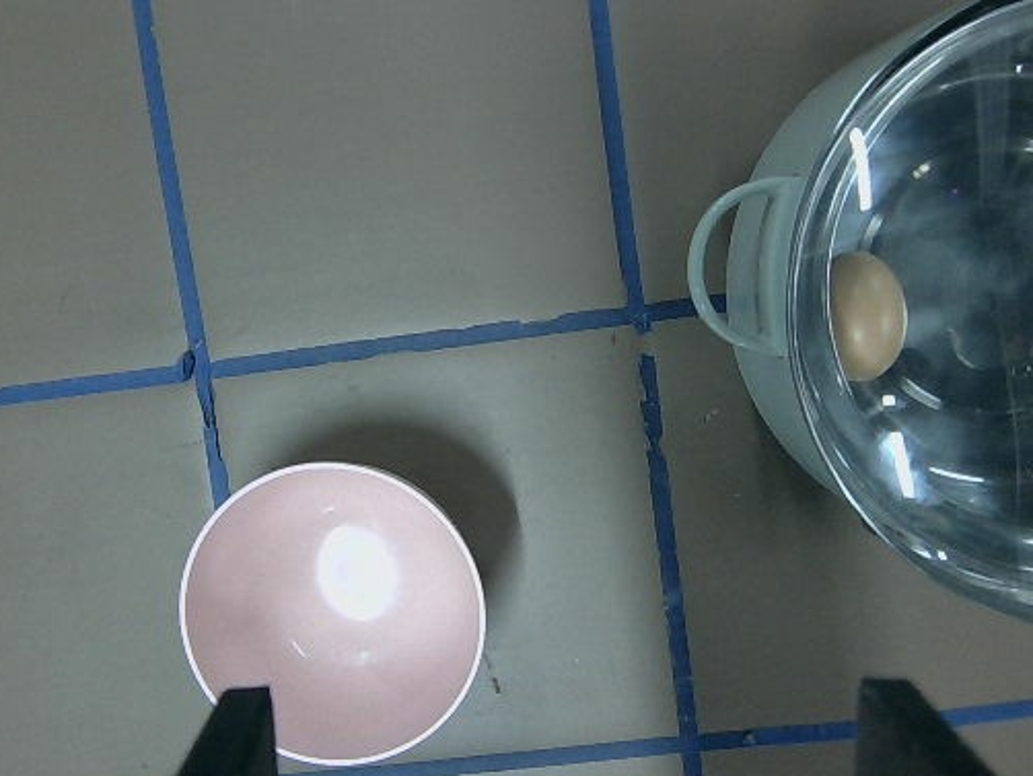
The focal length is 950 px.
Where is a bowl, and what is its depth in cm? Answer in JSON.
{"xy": [330, 593], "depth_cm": 52.3}
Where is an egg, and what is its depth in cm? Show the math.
Pixel: (871, 315)
Edges: (868, 254), (868, 379)
Size in the image = 379 − 254 = 125 px
Actual size ≈ 5.6 cm
Depth = focal length × actual size / size in the image = 950 × 5.6 / 125 = 42.6 cm
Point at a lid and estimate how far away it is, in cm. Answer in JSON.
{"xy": [966, 254], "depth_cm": 46.0}
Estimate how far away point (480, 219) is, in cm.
50.8
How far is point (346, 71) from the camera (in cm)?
50.5
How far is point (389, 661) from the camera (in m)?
0.516
